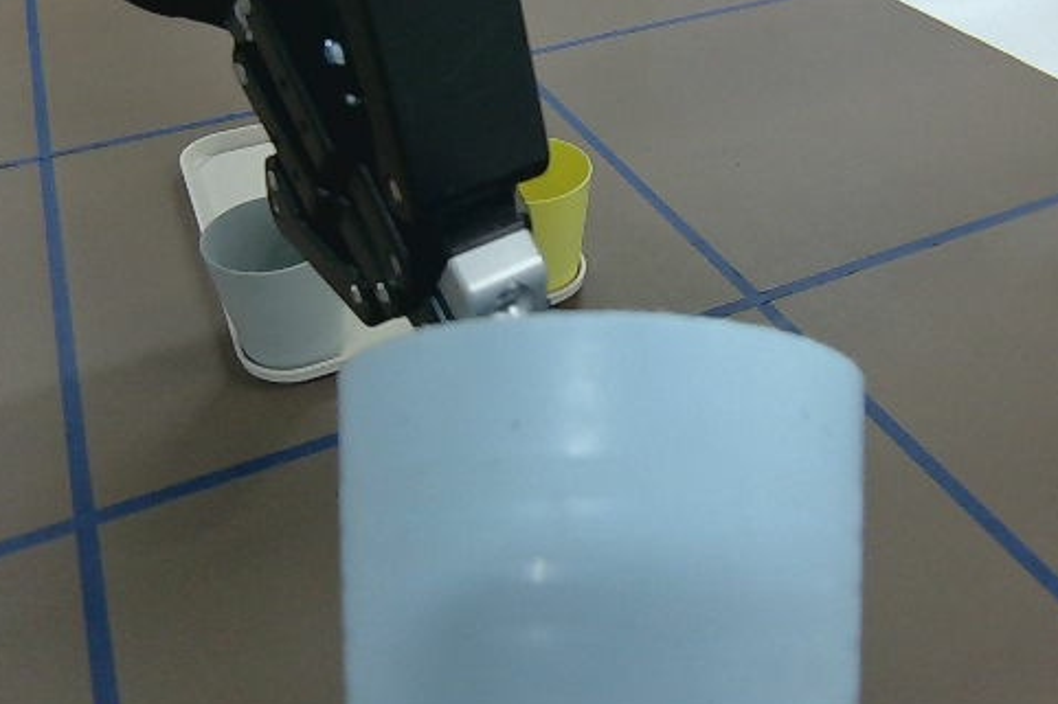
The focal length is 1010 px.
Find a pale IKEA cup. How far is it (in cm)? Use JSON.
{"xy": [602, 507], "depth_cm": 13.5}
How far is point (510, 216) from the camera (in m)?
0.206
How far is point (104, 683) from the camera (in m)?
0.432
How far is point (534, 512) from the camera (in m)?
0.136
